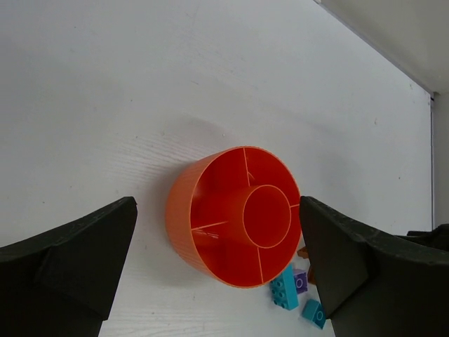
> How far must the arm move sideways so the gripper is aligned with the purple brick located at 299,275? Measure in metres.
About 0.118 metres right.
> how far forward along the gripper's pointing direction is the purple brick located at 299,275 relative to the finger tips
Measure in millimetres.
Still 59 millimetres.
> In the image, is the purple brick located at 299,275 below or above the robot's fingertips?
The purple brick located at 299,275 appears below the robot's fingertips in the image.
